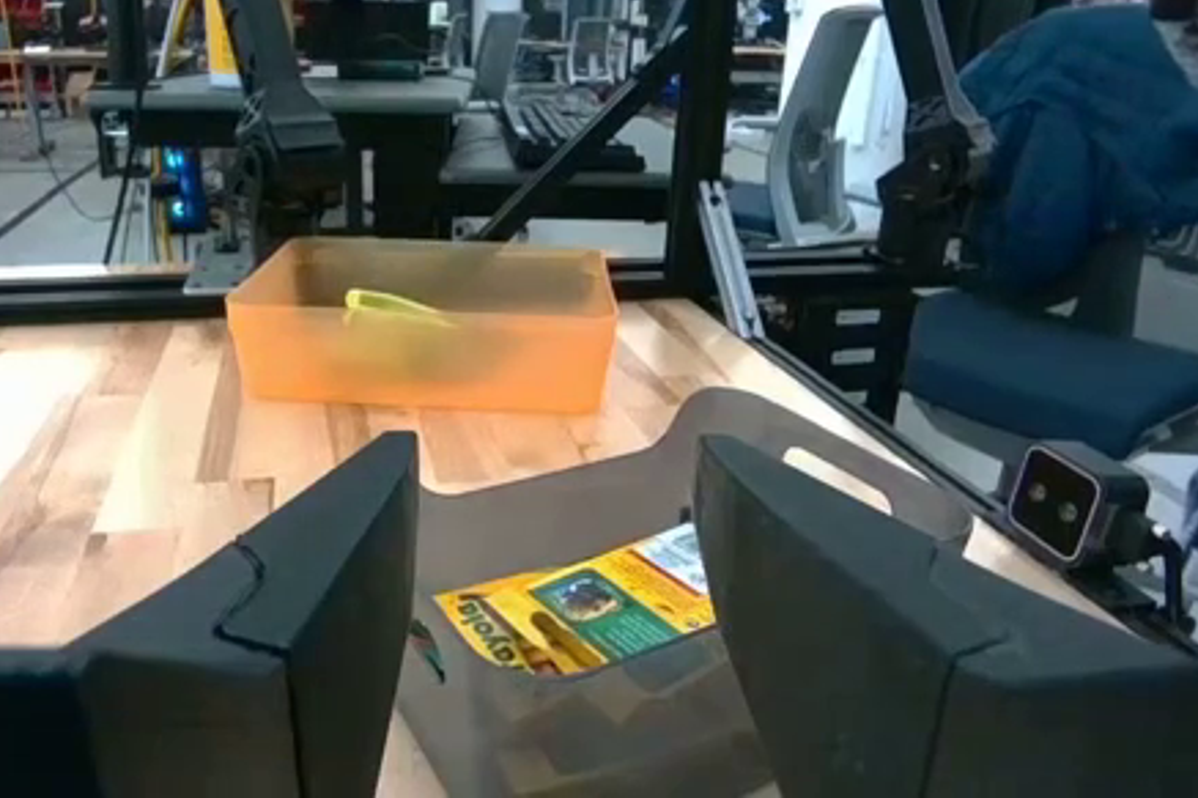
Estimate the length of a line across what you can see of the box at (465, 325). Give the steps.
Actual size ≈ 24.2 cm
Edges: (228, 315), (611, 332)
Size in pixels = √((611 − 228)² + (332 − 315)²) = 383 px
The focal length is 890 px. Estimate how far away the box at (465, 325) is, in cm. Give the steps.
Distance = focal length × actual size ÷ size in pixels = 890 × 24.2 ÷ 383 = 56.2 cm
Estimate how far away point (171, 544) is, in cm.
42.9
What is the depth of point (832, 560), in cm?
7.3
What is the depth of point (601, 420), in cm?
57.2
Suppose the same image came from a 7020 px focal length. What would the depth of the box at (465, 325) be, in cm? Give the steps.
Distance = focal length × actual size ÷ size in pixels = 7020 × 24.2 ÷ 383 = 443.6 cm
